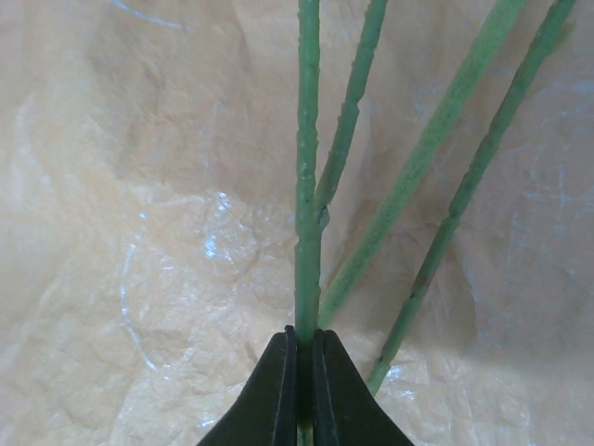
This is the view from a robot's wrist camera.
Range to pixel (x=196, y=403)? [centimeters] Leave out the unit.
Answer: 13.6
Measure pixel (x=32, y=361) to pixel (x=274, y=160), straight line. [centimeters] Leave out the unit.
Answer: 13.5
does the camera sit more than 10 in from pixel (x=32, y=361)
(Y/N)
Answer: N
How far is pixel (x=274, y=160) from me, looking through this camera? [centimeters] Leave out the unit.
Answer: 12.2
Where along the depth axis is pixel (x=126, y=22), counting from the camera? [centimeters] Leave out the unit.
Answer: 12.0
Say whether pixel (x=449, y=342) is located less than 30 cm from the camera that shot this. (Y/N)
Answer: Y
